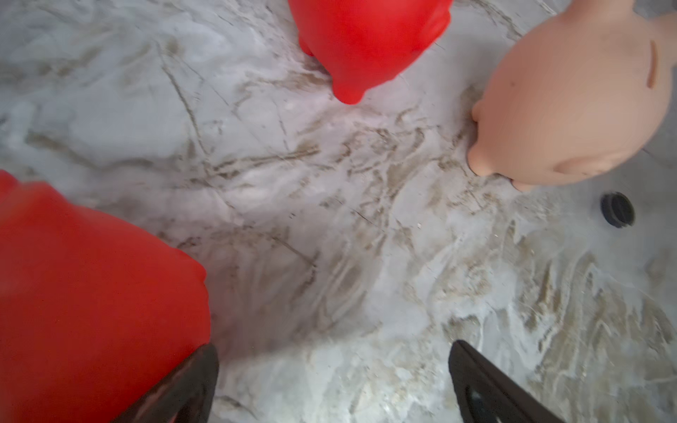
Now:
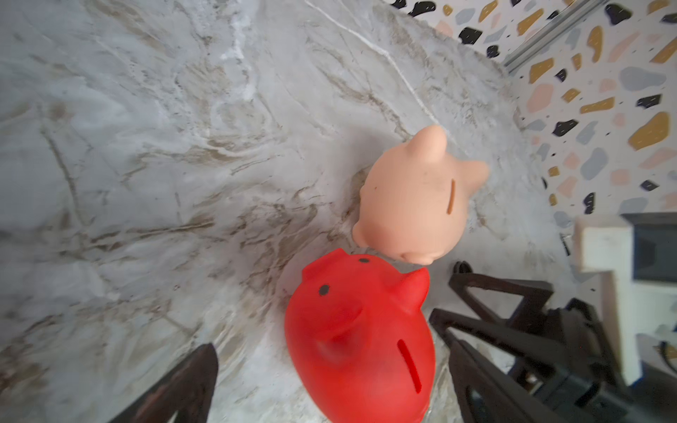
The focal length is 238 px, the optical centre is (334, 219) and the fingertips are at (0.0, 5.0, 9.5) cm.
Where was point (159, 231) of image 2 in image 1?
[270, 159]
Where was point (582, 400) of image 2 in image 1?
out of view
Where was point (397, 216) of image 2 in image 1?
[554, 111]
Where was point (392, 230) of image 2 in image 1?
[543, 134]
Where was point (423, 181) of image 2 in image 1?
[602, 47]
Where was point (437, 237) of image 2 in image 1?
[627, 126]
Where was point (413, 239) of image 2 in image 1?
[582, 137]
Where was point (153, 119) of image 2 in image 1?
[251, 47]
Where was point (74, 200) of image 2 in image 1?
[195, 130]
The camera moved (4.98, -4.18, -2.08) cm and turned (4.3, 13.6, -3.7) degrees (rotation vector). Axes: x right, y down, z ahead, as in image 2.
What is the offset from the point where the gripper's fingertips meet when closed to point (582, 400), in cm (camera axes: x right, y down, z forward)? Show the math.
In image 1: out of view, so can't triangulate
Estimated depth ≈ 13.5 cm
Right of the camera ≈ 14.1 cm
Down from the camera ≈ 9.6 cm
From the fingertips = (right, down, depth) - fingertips = (14.1, 9.6, 13.5) - (0.0, 5.0, 9.5) = (14.1, 4.6, 4.0) cm
Between the fingers? no
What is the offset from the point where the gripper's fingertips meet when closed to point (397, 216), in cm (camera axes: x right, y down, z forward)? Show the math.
In image 1: (554, 111)
Lens distortion: small
Corrected for the turn = (554, 111) rotated by (-4.3, -13.6, 3.7) degrees = (467, 157)
Disparity in x = 467 - 397 = 70 px
Pixels from centre = 467 - 334 = 133 px
Depth = (focal length · move right - pixels from centre · move ahead) / disparity = (238 · 4.98 - 133 · (-2.08)) / 70 = (1185.24 - (-276.64)) / 70 = 1461.88 / 70 = 20.9 cm
Right of the camera = (x - centre x) · depth / focal length = (397 - 334) · 20.9 / 238 = 5.5 cm
Down from the camera = (y - centre y) · depth / focal length = (216 - 219) · 20.9 / 238 = -0.3 cm
From the fingertips = (right, down, depth) - fingertips = (5.5, -0.3, 20.9) - (0.0, 5.0, 9.5) = (5.5, -5.3, 11.4) cm
Between the fingers? no
